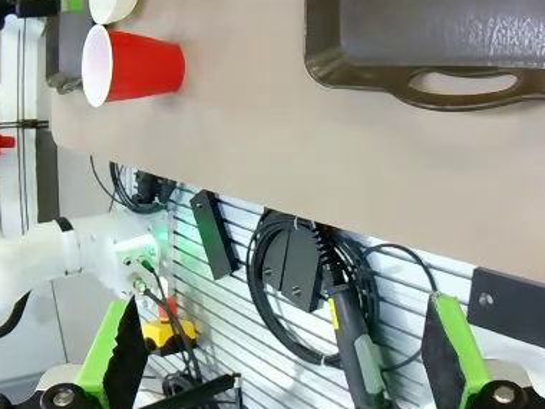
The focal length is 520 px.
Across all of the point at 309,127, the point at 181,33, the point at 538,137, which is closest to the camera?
the point at 538,137

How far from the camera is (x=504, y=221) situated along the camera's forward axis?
340 millimetres

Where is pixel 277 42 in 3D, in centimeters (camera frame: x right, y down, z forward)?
(0.5, -15.8, 49.3)

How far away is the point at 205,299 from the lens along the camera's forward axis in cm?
93.9

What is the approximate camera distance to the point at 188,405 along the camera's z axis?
68.3 cm

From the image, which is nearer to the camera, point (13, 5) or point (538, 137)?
point (538, 137)

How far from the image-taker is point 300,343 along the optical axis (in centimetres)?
75.5

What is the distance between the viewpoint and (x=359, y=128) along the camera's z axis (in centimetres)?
43.2

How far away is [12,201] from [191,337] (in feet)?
12.16

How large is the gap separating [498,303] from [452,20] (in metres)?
0.29

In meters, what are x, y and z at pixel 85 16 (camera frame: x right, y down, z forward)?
(-0.343, -0.338, 0.865)

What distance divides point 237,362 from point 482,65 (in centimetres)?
70.4

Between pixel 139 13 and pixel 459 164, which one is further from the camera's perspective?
pixel 139 13

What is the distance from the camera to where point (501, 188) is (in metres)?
0.34

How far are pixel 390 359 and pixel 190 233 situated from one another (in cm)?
46.6

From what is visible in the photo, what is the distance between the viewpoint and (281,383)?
80.3cm

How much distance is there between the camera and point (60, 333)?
441.2 centimetres

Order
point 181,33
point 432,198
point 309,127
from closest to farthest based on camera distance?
point 432,198, point 309,127, point 181,33

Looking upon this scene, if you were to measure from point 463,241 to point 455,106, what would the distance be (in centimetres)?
10.7

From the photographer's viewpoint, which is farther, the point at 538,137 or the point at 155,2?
the point at 155,2

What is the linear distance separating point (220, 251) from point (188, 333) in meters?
0.22

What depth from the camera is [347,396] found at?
0.69m

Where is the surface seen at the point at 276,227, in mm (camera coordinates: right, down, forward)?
(5, 33, 733)
